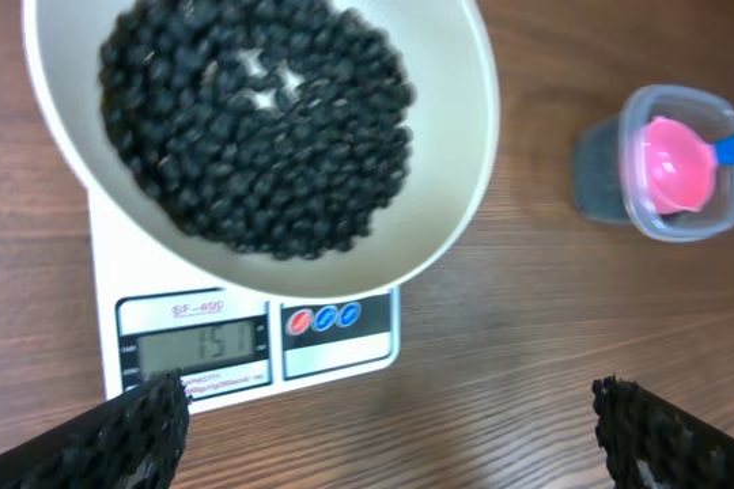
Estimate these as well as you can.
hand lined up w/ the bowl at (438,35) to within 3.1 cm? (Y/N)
N
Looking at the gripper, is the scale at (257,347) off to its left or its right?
left
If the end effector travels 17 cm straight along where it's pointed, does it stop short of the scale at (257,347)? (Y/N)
N
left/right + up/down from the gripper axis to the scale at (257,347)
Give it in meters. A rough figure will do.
left by 0.07 m; down by 0.07 m
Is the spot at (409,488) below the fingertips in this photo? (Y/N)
Y
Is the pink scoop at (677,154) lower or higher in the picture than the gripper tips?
higher
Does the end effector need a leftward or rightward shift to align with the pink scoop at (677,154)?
right
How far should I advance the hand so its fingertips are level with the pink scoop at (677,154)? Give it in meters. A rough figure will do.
around 0.27 m
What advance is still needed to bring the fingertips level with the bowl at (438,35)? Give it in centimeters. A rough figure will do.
around 16 cm
